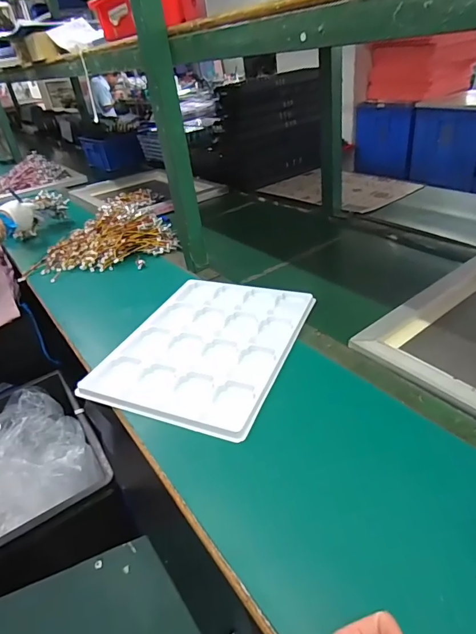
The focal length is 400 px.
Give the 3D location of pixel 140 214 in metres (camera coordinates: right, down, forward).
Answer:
(-0.268, -0.282, 1.113)

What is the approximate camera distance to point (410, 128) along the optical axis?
2.504m

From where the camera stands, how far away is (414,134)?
2515mm

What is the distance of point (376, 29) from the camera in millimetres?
416

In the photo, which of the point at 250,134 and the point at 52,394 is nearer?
the point at 52,394

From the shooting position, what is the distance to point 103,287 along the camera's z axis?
959 millimetres

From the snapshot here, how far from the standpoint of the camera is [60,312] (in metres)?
0.878

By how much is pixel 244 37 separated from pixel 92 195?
1194mm

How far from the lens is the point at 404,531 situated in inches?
16.26

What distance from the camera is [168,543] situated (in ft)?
2.301

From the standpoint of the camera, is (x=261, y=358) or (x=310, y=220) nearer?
(x=261, y=358)

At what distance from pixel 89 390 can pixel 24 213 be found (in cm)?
80.0

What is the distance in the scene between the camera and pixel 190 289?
86.7cm

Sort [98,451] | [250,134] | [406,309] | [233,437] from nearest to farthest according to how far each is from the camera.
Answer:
[233,437] < [406,309] < [98,451] < [250,134]

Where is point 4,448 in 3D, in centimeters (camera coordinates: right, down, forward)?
(-44.8, 25.4, 77.7)

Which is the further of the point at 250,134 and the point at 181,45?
the point at 250,134

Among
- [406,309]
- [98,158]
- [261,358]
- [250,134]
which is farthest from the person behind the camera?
[98,158]

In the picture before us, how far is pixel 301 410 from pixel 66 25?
148.7 cm

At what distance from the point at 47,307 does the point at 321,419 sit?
66.5 cm

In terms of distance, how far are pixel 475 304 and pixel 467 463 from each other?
0.391 m

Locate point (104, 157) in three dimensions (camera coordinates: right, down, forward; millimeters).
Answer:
(-671, -803, 2036)

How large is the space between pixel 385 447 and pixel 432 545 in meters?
0.107

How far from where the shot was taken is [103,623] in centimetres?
62.9
